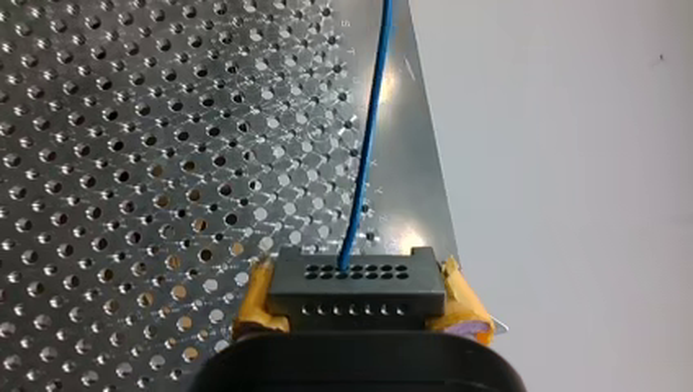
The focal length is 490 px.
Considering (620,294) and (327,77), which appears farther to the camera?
(620,294)

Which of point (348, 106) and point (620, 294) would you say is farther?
point (620, 294)

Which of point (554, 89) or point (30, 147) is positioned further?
point (554, 89)

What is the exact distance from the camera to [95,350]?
0.995 feet

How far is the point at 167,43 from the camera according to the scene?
1.061 ft

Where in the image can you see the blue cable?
(366, 147)

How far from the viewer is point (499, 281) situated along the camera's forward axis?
1.226ft

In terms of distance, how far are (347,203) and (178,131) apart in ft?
0.394

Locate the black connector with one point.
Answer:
(352,270)

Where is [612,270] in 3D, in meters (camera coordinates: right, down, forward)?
(0.209, 0.048, 0.392)

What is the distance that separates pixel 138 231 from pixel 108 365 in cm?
8.4

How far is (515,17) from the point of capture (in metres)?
0.376

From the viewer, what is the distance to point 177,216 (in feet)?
1.042

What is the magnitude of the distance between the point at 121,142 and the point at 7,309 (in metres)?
0.120

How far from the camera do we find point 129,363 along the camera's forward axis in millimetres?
307

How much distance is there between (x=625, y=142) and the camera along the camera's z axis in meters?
0.395

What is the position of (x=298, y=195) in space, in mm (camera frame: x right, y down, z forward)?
(-34, -10, 334)

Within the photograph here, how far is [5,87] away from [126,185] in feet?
0.303

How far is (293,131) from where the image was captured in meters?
0.335
